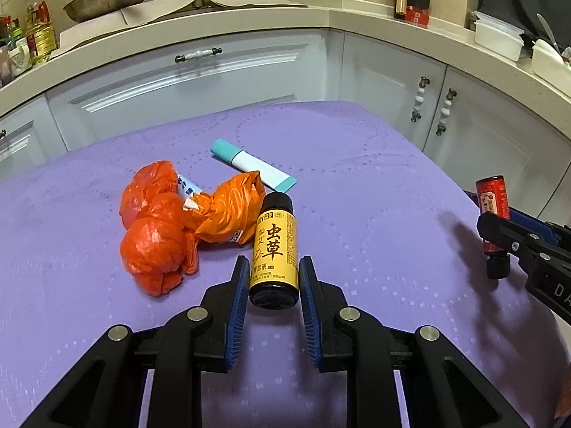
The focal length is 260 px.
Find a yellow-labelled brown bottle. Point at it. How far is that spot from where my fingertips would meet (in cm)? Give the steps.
Where the fingertips would meet: at (275, 269), depth ≈ 13.1 cm
Yellow-labelled brown bottle: at (275, 248), depth ≈ 12.7 cm
Ahead = object depth - fingertip depth = 12.7 - 13.1 = -0.4 cm
Right of the fingertips ≈ 0.0 cm
Down from the fingertips ≈ -1.1 cm
Straight-line distance = sqrt(ahead^2 + right^2 + down^2) = sqrt((-0.4)^2 + 0.0^2 + (-1.1)^2) = 1.2 cm
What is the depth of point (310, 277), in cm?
10.5
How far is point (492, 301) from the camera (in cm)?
13.1
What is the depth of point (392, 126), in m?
0.65
